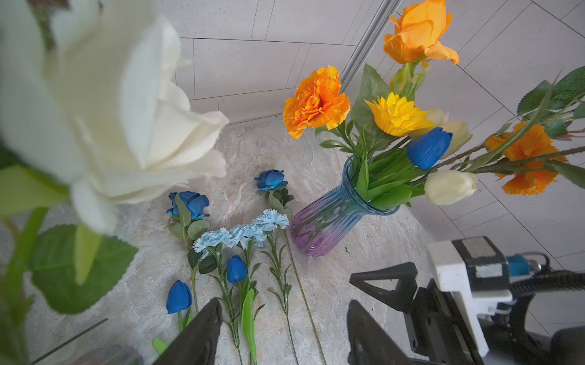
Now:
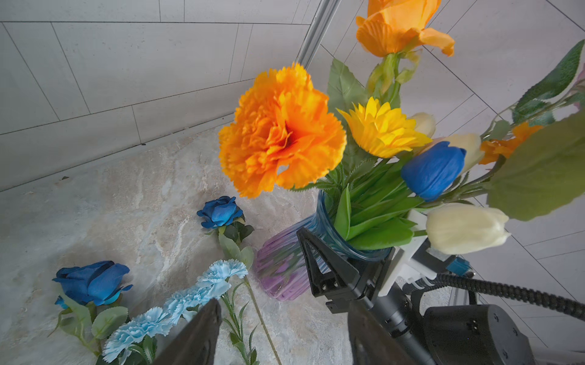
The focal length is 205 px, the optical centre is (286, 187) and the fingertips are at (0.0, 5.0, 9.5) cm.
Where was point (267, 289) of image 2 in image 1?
[300, 247]
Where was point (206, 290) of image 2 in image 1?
[259, 226]
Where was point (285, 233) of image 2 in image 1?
[316, 203]
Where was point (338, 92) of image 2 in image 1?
[368, 88]
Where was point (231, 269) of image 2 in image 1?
[278, 215]
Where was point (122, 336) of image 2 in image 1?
[206, 237]
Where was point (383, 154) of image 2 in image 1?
[394, 133]
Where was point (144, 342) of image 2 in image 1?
[217, 248]
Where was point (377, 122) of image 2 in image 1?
[390, 109]
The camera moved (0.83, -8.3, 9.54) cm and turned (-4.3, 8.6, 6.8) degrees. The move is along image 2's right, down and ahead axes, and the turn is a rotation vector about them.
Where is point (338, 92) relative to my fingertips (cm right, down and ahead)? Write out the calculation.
Same point in image 1: (368, 88)
Lens distortion: small, but non-square pixels can throw off triangulation
Depth by eye ≈ 16.9 cm
Right of the camera ≈ 4.3 cm
Down from the camera ≈ -7.4 cm
Offset = (right, down, depth) - fingertips = (4.3, -7.4, 16.9) - (0.0, 5.0, 9.5) = (4.3, -12.4, 7.4) cm
Between the fingers? no
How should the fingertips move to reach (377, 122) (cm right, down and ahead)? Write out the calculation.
Same point in image 1: (390, 109)
Lens distortion: small, but non-square pixels can throw off triangulation
Depth by eye ≈ 14.9 cm
Right of the camera ≈ 6.6 cm
Down from the camera ≈ -4.5 cm
Offset = (right, down, depth) - fingertips = (6.6, -4.5, 14.9) - (0.0, 5.0, 9.5) = (6.6, -9.5, 5.4) cm
Between the fingers? no
